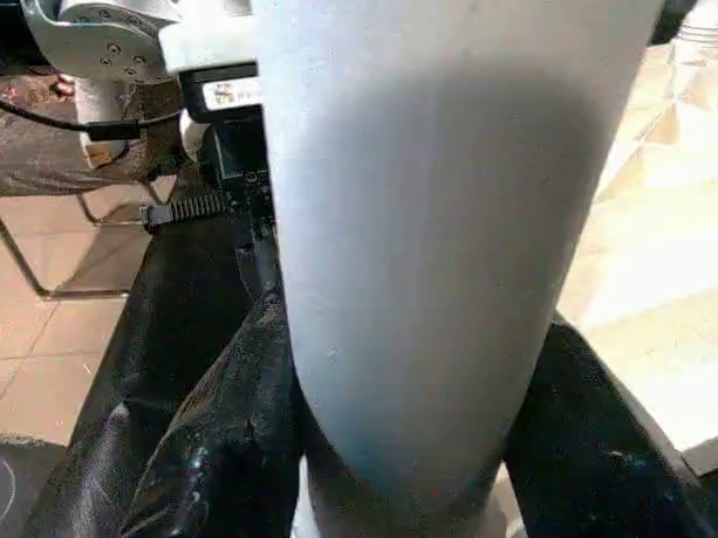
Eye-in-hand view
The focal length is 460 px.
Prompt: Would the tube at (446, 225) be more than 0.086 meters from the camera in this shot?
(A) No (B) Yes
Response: (A) No

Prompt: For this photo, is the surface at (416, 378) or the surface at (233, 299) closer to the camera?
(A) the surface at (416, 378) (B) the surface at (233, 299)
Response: (A) the surface at (416, 378)

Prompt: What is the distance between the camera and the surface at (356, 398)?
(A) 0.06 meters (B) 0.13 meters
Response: (A) 0.06 meters

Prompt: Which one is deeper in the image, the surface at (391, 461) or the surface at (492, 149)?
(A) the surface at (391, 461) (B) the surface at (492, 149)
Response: (A) the surface at (391, 461)

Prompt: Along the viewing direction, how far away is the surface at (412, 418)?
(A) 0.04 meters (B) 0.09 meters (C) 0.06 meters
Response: (C) 0.06 meters

